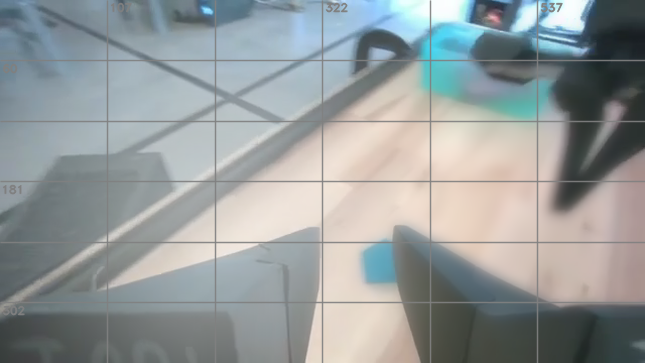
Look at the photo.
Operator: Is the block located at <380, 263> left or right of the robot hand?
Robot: Right
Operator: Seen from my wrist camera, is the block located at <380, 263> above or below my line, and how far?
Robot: 9.6 centimeters down
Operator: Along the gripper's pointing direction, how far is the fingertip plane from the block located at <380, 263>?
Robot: About 13.2 centimeters
